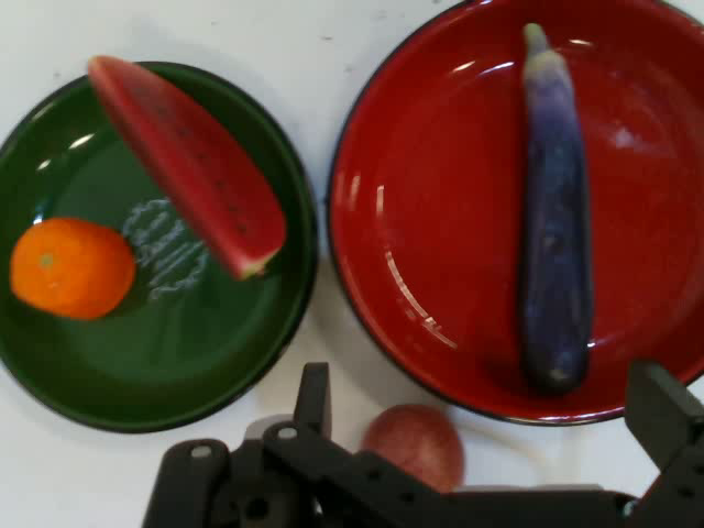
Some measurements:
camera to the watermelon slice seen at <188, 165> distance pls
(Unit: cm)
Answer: Roughly 34.5 centimetres
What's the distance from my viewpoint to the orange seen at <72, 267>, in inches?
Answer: Roughly 14.9 inches
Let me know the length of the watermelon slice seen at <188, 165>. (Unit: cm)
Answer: Roughly 13.4 centimetres
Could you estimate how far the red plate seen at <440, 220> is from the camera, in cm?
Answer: Roughly 40.5 centimetres
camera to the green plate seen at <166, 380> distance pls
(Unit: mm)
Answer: Roughly 416 millimetres
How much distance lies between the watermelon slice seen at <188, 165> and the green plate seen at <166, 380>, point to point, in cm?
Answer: Roughly 14.6 centimetres
